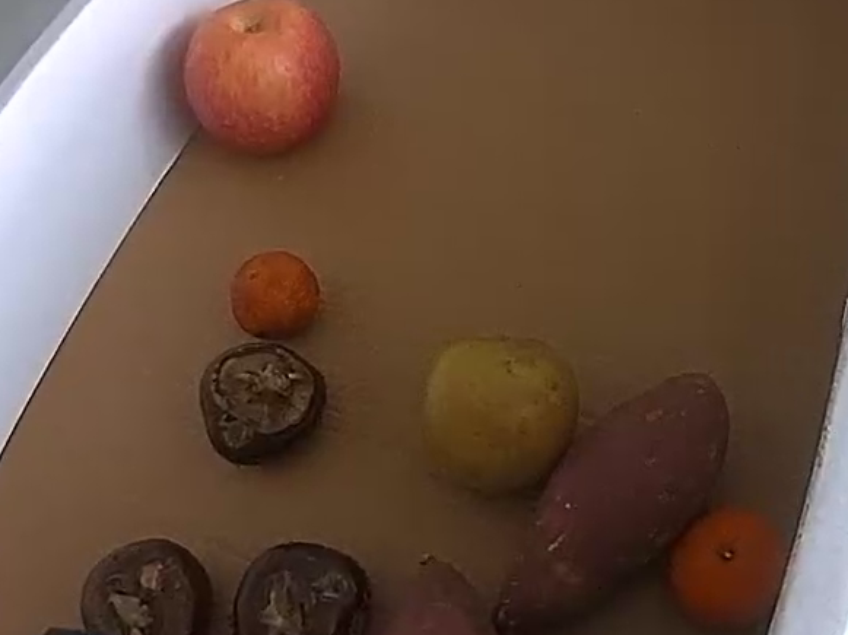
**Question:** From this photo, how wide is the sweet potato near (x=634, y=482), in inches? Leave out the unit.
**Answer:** 1.5

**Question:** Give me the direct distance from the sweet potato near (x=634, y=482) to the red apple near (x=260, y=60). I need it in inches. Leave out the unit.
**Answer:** 8.6

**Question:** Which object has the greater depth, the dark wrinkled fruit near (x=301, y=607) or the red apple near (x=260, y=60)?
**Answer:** red apple

